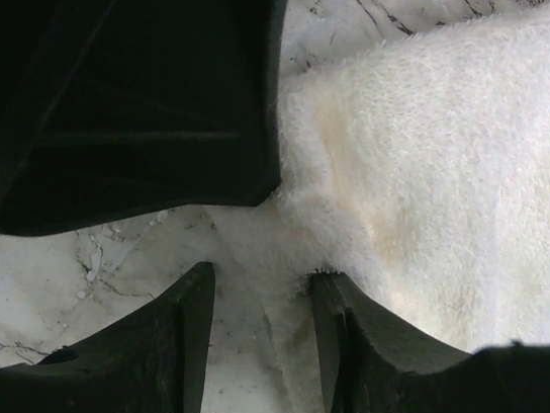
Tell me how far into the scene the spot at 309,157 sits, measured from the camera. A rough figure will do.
13 cm

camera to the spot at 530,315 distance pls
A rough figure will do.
17 cm

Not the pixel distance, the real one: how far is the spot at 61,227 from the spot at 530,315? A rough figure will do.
17 cm

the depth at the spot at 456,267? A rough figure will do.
16 cm

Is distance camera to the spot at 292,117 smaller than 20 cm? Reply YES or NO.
YES

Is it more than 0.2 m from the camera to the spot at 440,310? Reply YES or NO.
NO

